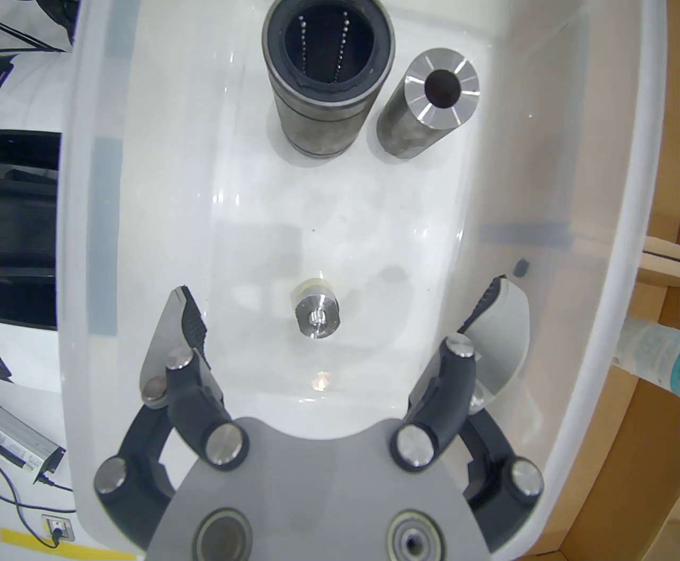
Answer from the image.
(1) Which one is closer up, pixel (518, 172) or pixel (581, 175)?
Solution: Pixel (581, 175)
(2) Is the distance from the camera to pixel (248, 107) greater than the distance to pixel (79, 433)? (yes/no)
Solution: Yes
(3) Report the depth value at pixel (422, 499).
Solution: About 0.048 metres
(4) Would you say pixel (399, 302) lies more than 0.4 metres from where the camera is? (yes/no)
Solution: No
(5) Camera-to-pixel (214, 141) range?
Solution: About 0.157 metres
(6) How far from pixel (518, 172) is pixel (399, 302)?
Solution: About 0.107 metres
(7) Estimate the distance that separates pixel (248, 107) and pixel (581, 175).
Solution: About 0.181 metres
